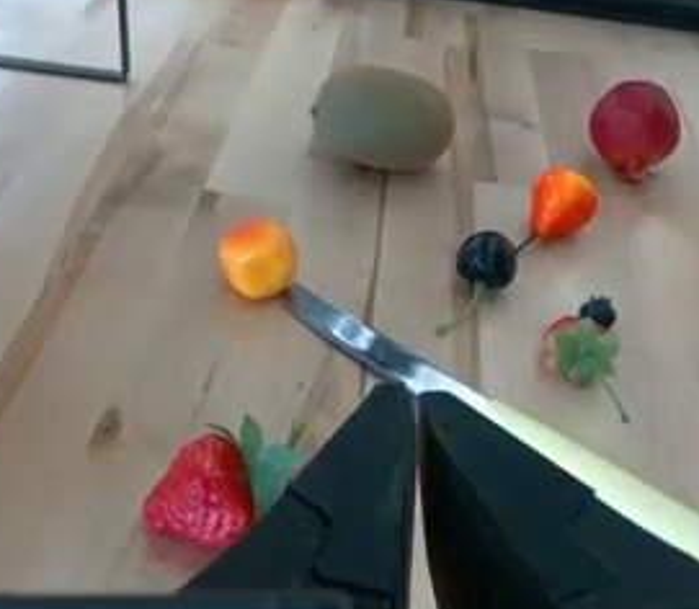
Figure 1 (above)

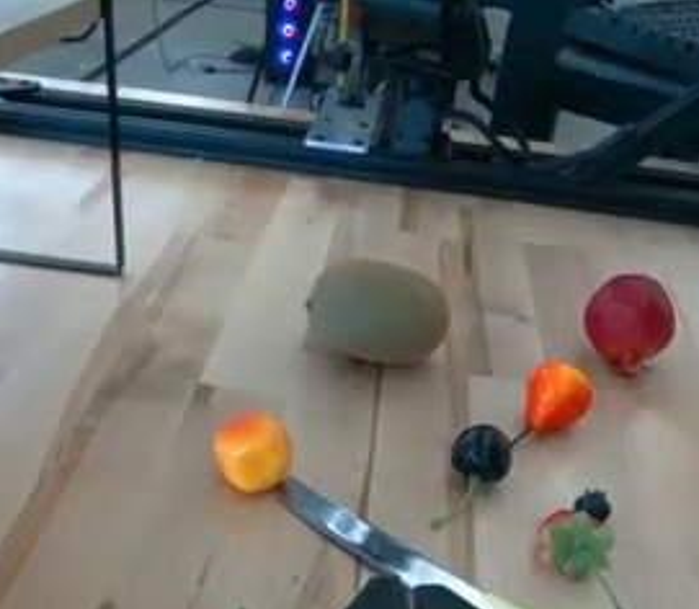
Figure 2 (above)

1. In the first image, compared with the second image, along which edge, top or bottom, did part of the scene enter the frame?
bottom
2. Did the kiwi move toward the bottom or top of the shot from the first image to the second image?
bottom
